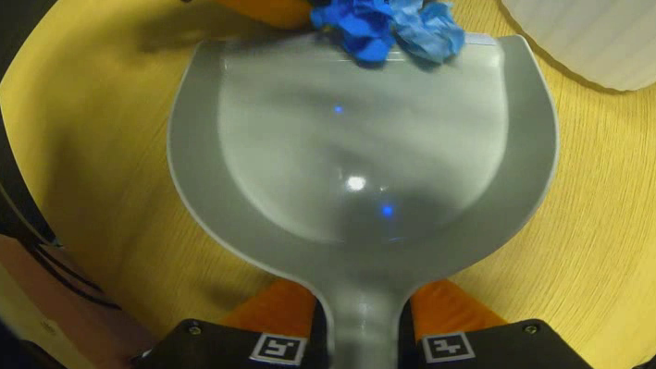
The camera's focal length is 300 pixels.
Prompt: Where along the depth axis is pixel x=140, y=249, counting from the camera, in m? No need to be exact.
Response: Close to 0.22 meters.

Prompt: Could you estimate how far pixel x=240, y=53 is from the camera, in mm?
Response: Close to 169 millimeters.

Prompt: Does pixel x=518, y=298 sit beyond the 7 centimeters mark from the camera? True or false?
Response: true

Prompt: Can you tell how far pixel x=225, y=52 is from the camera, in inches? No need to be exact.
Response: 7 inches from the camera.

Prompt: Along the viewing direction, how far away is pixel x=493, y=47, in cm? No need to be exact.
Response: Roughly 15 centimeters from the viewpoint.

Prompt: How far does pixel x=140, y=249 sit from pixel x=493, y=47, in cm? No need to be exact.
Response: Around 33 centimeters.

